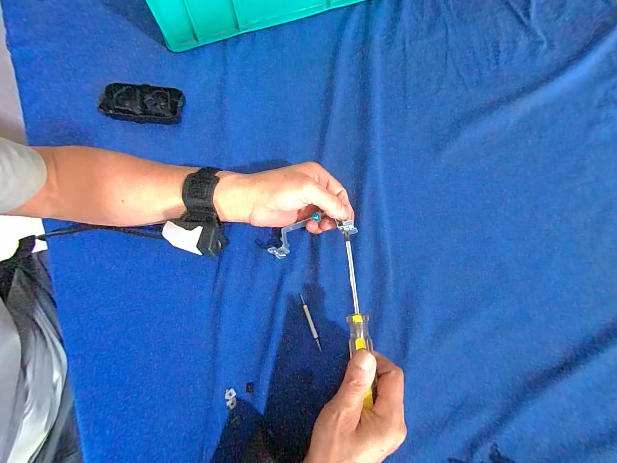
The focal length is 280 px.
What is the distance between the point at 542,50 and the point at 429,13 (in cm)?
19.9

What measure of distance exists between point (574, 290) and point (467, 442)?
0.231 metres

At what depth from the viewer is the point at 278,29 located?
1.524 feet

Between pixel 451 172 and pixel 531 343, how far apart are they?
0.243 meters

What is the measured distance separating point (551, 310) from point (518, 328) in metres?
0.049

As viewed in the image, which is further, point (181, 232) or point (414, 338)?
point (414, 338)

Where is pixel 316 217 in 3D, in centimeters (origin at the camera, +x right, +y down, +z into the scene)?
(0.9, -1.6, 32.0)

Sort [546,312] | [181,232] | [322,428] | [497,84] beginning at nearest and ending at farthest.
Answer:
[322,428], [181,232], [546,312], [497,84]

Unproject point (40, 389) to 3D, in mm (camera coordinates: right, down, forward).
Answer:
(-343, 203, 356)

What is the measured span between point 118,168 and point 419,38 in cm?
49.6

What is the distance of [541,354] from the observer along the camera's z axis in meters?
0.330

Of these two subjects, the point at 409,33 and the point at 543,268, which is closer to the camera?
the point at 543,268

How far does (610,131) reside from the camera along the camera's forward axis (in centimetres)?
42.4

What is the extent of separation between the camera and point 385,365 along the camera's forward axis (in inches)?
10.51

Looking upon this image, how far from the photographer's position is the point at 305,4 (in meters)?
0.462

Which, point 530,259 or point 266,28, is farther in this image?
point 266,28

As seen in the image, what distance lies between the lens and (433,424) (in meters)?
0.314

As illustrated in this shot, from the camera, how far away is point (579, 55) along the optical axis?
461 millimetres

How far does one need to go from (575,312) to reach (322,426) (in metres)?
0.340

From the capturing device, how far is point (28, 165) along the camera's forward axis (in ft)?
0.891

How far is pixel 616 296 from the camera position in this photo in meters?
0.351

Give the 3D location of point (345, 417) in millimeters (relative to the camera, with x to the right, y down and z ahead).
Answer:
(31, 159, 238)

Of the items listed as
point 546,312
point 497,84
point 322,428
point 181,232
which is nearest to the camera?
point 322,428
